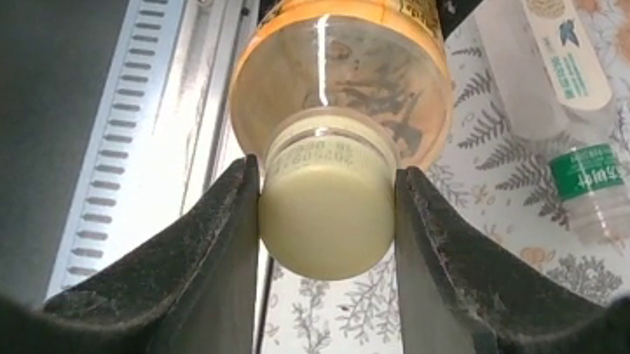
To place the green label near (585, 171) at the white cap near (325, 208), the robot would have to move it horizontally to the left in the image.
Pushing the white cap near (325, 208) to the green label moves it, in depth from the camera, farther
